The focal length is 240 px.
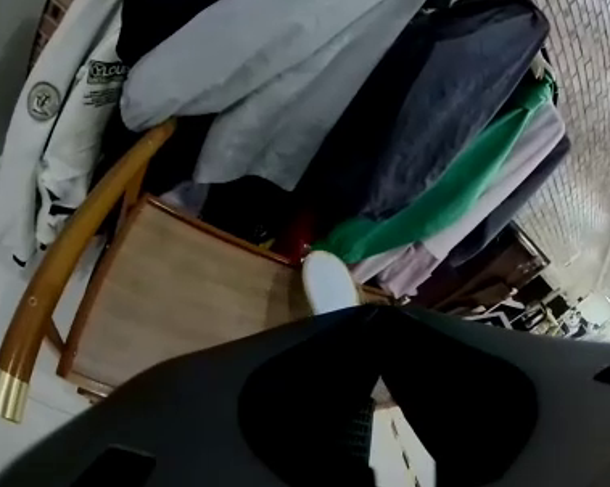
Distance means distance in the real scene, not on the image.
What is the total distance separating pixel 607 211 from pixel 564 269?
1.135 m

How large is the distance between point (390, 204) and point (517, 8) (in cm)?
48.6

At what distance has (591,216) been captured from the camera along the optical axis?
1.343 metres

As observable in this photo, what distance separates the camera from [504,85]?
0.808 ft

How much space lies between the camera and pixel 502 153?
37.7 cm

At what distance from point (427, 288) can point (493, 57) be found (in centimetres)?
89.2

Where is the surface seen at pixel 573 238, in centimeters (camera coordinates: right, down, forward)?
(276.8, 16.0, 160.2)

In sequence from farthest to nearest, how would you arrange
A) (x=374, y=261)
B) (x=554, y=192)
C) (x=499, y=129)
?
(x=554, y=192)
(x=374, y=261)
(x=499, y=129)

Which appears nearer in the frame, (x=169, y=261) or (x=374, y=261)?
(x=169, y=261)

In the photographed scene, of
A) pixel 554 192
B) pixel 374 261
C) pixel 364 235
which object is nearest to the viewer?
pixel 364 235

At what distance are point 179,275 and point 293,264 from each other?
232 mm

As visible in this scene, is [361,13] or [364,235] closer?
[361,13]

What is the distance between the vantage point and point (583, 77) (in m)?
0.461

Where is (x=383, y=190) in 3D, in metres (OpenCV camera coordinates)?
(0.133, -0.089, 0.395)

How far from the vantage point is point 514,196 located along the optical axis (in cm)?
47.5

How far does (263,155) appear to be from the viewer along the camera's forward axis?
1.640ft

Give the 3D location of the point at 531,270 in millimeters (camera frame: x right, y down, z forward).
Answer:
(883, 173, 722)

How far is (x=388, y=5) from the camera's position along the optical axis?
254 mm

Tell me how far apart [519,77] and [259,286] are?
0.620 metres

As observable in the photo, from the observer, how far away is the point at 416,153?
13.70 inches

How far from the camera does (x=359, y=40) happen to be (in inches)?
12.33

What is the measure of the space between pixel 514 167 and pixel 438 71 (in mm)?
355

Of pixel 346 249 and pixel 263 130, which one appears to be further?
pixel 346 249
